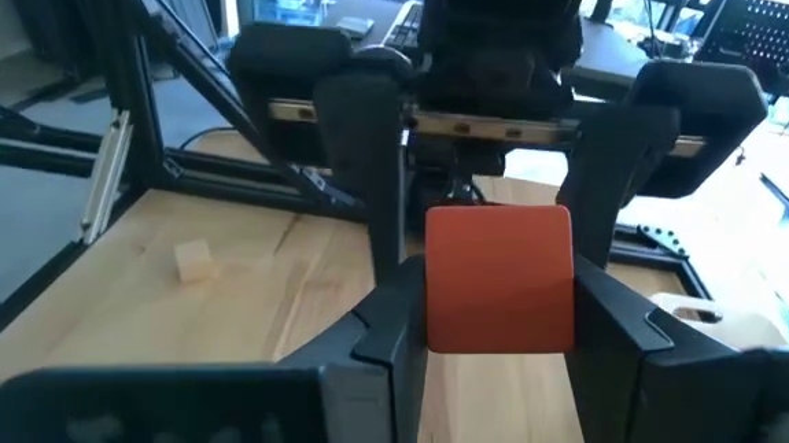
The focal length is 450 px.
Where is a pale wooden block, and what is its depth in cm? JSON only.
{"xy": [196, 266], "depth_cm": 46.0}
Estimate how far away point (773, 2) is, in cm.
192.5
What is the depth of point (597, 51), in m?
1.070
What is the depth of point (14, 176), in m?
0.537
